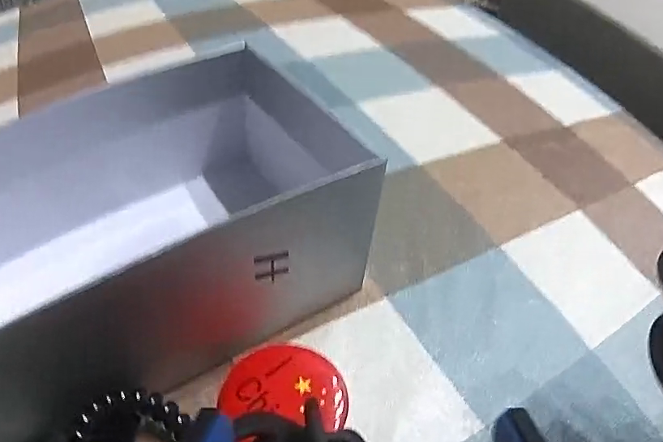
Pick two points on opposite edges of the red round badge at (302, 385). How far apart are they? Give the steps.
True span ~ 4.2 cm
Endpoints: (225, 375), (348, 392)
Apparent span = sqrt((348 - 225)**2 + (392 - 375)**2) = 124 px
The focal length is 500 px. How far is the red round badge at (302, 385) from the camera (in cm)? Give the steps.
Distance = focal length * true span / apparent span = 500 * 4.2 / 124 = 16.9 cm
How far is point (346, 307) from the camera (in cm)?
19.1
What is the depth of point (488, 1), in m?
1.431
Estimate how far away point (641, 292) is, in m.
0.219
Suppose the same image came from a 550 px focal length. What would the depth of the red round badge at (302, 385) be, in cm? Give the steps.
Distance = focal length * true span / apparent span = 550 * 4.2 / 124 = 18.6 cm
